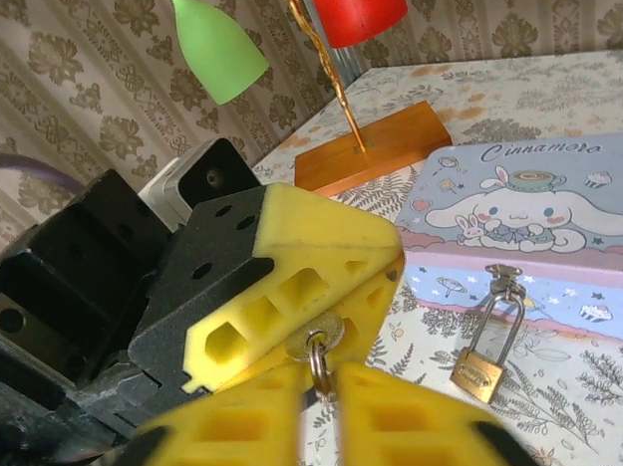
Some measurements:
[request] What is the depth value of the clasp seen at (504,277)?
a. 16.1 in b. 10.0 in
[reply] b.
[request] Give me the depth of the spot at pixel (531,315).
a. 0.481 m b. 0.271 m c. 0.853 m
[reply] b.
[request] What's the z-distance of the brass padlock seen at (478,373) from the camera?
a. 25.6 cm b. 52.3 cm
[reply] a.
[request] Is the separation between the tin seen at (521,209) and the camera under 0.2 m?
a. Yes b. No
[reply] b.
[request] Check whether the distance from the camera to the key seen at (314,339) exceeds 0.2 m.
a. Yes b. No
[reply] b.
